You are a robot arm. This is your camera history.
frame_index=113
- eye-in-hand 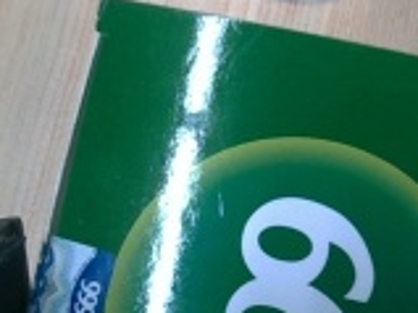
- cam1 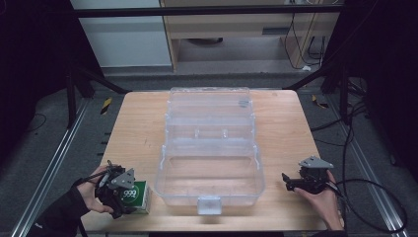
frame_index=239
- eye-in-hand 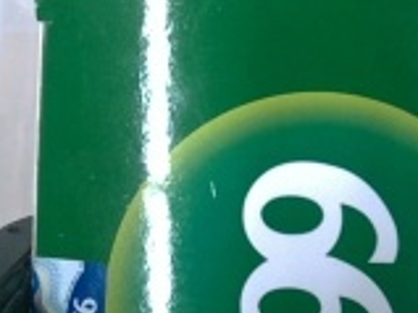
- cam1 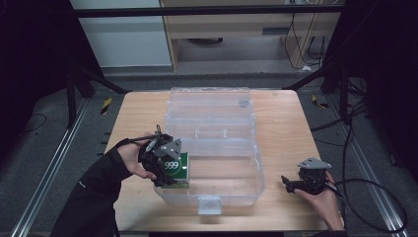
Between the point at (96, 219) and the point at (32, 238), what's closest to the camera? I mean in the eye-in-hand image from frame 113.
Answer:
The point at (96, 219).
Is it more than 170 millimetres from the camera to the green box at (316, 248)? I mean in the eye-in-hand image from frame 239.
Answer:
No.
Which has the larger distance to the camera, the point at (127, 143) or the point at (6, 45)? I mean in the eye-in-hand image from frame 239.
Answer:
The point at (6, 45).
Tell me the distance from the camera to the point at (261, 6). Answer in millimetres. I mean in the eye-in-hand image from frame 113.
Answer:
165 millimetres.
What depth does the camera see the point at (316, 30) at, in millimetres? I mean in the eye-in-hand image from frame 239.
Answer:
73 millimetres.
